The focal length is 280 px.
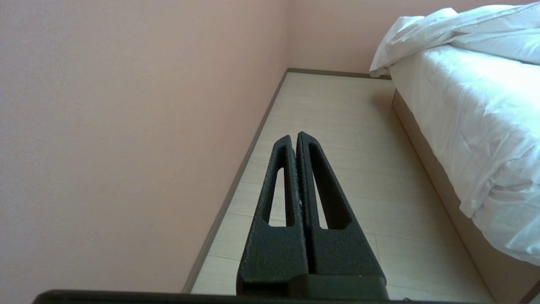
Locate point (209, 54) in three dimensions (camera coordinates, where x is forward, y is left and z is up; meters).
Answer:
(0.751, 0.169, 0.280)

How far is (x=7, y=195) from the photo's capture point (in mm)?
277

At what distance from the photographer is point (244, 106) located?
1.187m

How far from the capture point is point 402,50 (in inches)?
50.29

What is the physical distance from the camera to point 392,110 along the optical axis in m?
1.932

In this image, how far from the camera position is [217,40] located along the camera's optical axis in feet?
2.610

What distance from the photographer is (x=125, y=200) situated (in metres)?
0.465

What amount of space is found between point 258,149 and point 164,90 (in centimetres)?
91.9

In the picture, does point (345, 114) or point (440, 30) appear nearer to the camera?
point (440, 30)

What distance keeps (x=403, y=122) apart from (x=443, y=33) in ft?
2.359

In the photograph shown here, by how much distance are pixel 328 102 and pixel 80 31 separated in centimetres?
183.4

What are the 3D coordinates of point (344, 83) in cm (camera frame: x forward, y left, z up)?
(241.7, -64.9, 64.1)

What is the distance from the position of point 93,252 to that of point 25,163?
0.178 m

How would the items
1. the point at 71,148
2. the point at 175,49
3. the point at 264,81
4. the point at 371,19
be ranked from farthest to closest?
the point at 371,19 → the point at 264,81 → the point at 175,49 → the point at 71,148

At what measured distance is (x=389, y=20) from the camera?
2.281m

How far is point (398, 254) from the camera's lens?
916 mm

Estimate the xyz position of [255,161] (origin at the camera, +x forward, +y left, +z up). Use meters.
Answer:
(1.358, 0.079, -0.027)

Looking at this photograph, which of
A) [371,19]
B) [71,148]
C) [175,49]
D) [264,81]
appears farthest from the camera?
[371,19]

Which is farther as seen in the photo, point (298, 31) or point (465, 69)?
point (298, 31)

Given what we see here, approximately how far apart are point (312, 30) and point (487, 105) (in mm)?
2045

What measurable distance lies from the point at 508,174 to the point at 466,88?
316 millimetres

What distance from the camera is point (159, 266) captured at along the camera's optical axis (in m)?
0.614

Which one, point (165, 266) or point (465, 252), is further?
point (465, 252)
